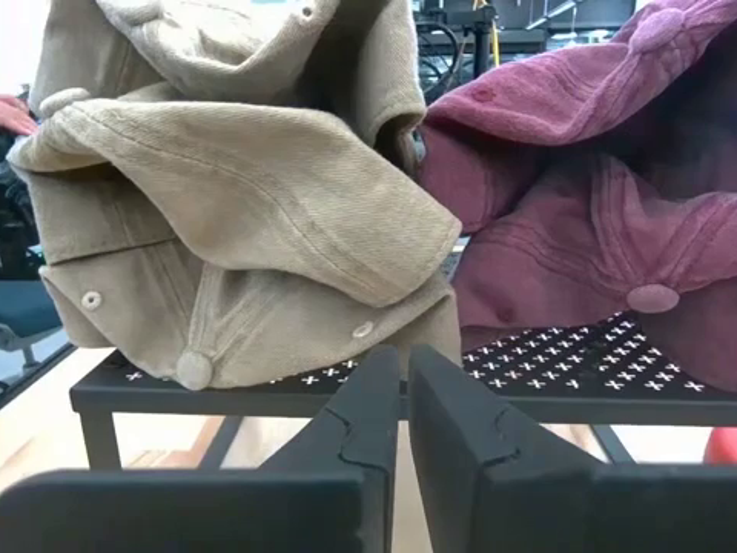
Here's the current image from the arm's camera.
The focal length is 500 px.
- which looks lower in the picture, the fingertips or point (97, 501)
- Point (97, 501)
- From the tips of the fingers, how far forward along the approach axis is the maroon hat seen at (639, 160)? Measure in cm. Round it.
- Approximately 17 cm
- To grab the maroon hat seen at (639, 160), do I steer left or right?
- Right
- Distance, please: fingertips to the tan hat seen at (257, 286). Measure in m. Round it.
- Approximately 0.13 m
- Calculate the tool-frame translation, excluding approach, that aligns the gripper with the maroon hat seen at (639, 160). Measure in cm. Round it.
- Right 14 cm and up 2 cm
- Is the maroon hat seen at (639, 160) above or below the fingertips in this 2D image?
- Above
